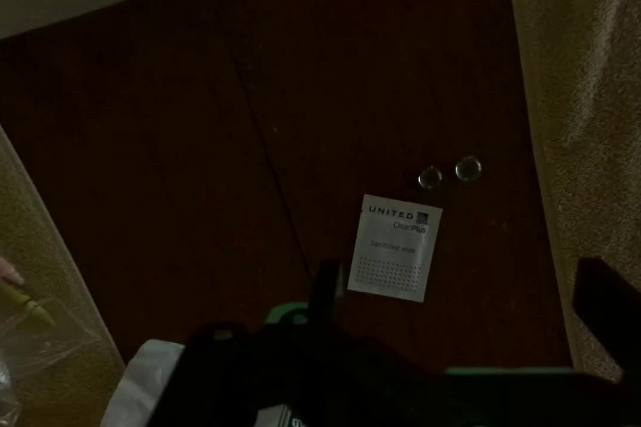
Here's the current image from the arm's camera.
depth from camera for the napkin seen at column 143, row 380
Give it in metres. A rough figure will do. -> 0.34 m
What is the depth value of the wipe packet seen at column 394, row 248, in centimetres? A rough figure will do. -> 36 cm
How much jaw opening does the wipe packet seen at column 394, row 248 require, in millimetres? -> 64 mm
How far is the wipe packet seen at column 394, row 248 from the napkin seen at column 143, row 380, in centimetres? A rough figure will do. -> 22 cm
